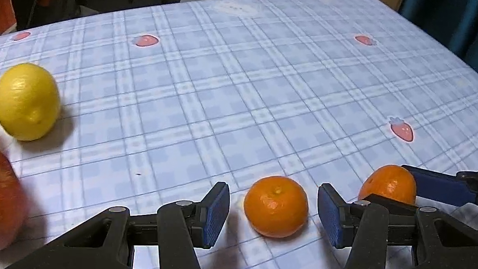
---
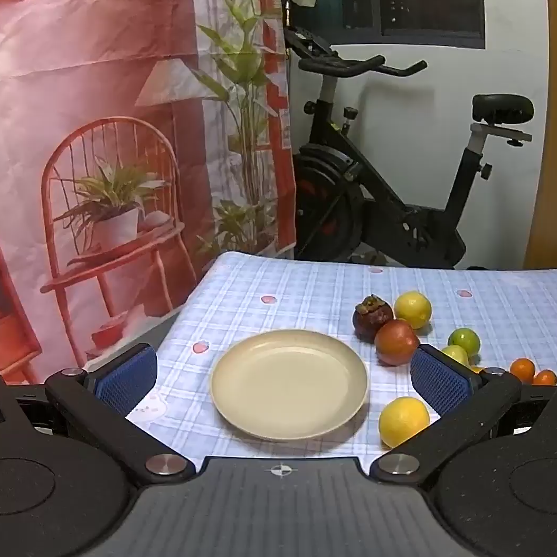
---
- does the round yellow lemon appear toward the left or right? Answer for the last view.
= right
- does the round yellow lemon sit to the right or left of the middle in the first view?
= left
